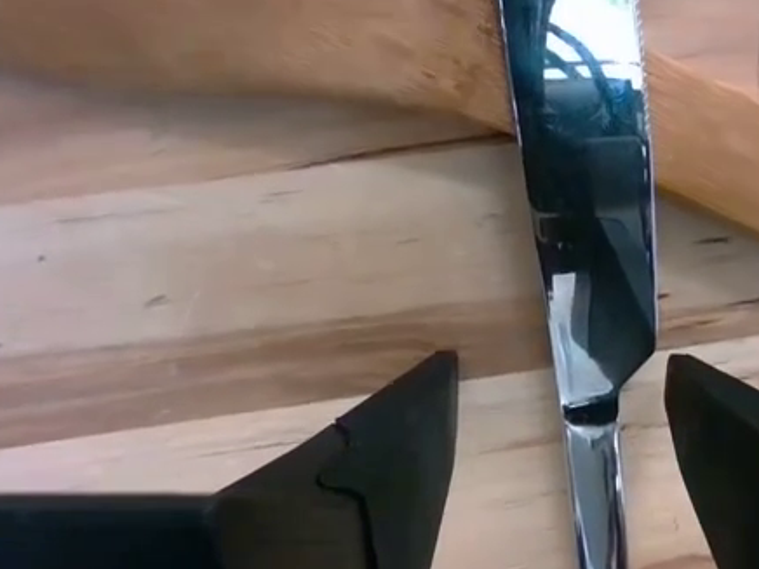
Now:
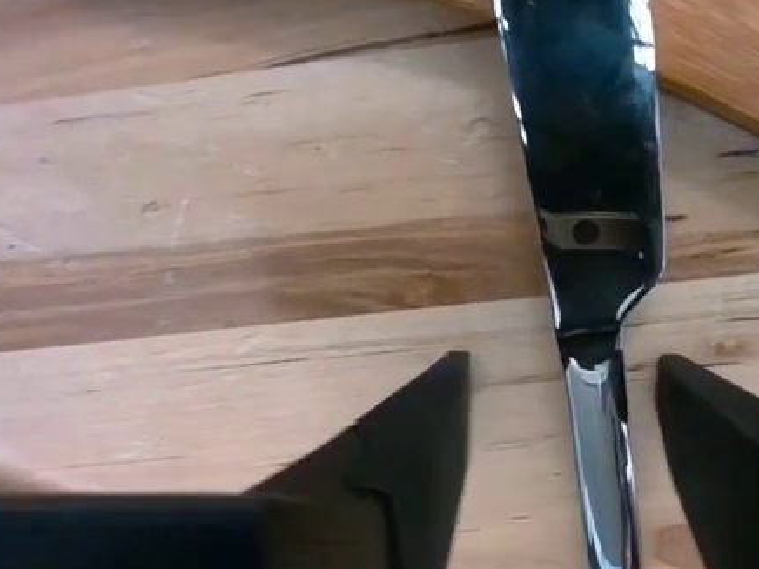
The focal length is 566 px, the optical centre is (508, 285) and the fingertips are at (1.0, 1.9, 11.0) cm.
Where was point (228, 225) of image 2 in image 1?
[239, 316]
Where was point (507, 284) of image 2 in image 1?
[512, 360]
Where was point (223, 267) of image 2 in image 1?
[231, 355]
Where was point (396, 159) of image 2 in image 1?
[409, 251]
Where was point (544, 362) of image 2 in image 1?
[544, 427]
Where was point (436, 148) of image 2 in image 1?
[448, 241]
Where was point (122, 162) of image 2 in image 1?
[130, 259]
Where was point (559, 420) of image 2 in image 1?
[556, 479]
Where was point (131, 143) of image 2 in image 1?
[140, 240]
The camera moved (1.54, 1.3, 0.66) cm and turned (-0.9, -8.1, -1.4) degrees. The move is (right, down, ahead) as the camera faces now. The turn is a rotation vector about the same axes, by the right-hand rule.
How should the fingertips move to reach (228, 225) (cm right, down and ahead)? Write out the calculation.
Same point in image 1: (239, 316)
Lens distortion: small
Corrected for the turn = (239, 316) rotated by (0.9, 8.1, 1.4) degrees = (331, 300)
Disparity in x = 331 − 228 = 103 px
Pixels from centre = 331 − 508 = -177 px
Depth = (focal length × move right − pixels from centre × move ahead) ÷ disparity = (566 × 1.54 − (-177) × 0.66) ÷ 103 = (871.64 − (-116.82)) ÷ 103 = 988.46 ÷ 103 = 9.6 cm
Right of the camera = (x − centre x) × depth ÷ focal length = (228 − 508) × 9.6 ÷ 566 = -4.7 cm
Down from the camera = (y − centre y) × depth ÷ focal length = (225 − 285) × 9.6 ÷ 566 = -1.0 cm
From the fingertips = (right, down, depth) − fingertips = (-4.7, -1.0, 9.6) − (1.0, 1.9, 11.0) = (-5.7, -2.9, -1.4) cm
Between the fingers? no
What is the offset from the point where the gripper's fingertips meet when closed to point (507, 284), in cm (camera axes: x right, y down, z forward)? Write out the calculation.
Same point in image 1: (512, 360)
Lens distortion: small
Corrected for the turn = (512, 360) rotated by (0.9, 8.1, 1.4) degrees = (591, 353)
Disparity in x = 591 − 507 = 84 px
Pixels from centre = 591 − 508 = 83 px
Depth = (focal length × move right − pixels from centre × move ahead) ÷ disparity = (566 × 1.54 − 83 × 0.66) ÷ 84 = (871.64 − 54.78) ÷ 84 = 816.86 ÷ 84 = 9.7 cm
Right of the camera = (x − centre x) × depth ÷ focal length = (507 − 508) × 9.7 ÷ 566 = 0.0 cm
Down from the camera = (y − centre y) × depth ÷ focal length = (284 − 285) × 9.7 ÷ 566 = 0.0 cm
From the fingertips = (right, down, depth) − fingertips = (0.0, 0.0, 9.7) − (1.0, 1.9, 11.0) = (-1.0, -1.9, -1.3) cm
Between the fingers? no
